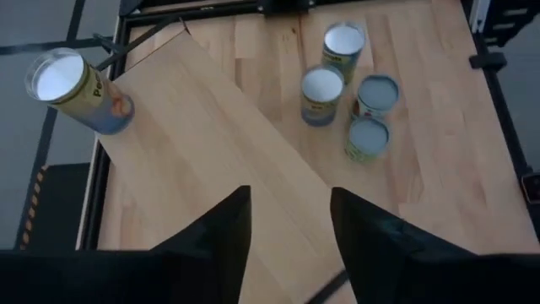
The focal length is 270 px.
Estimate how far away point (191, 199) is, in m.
0.338
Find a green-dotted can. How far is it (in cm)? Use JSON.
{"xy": [368, 140], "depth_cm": 43.6}
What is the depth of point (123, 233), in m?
0.481
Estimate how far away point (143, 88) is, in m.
0.395
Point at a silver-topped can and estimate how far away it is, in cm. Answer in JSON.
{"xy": [323, 84], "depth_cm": 42.4}
